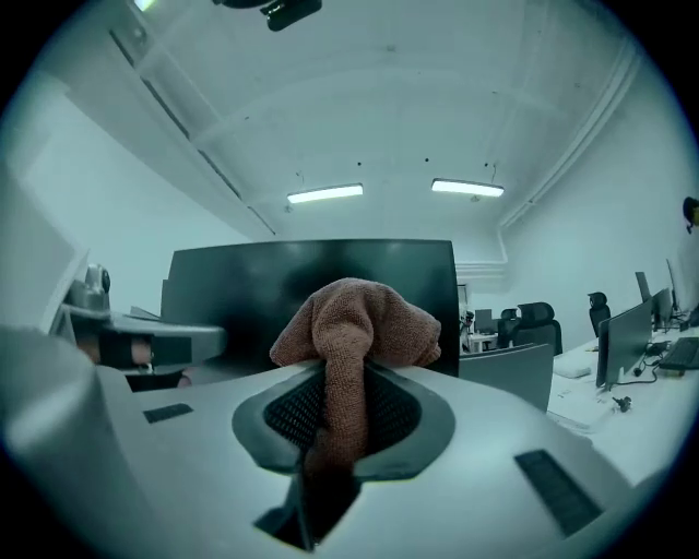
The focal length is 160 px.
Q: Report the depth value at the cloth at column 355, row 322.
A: That's 0.10 meters.
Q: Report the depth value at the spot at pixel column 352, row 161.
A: That's 2.30 meters.
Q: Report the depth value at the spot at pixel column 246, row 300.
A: That's 0.27 meters.
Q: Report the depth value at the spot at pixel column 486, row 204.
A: That's 2.56 meters.
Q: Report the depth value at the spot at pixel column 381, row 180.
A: That's 2.51 meters.
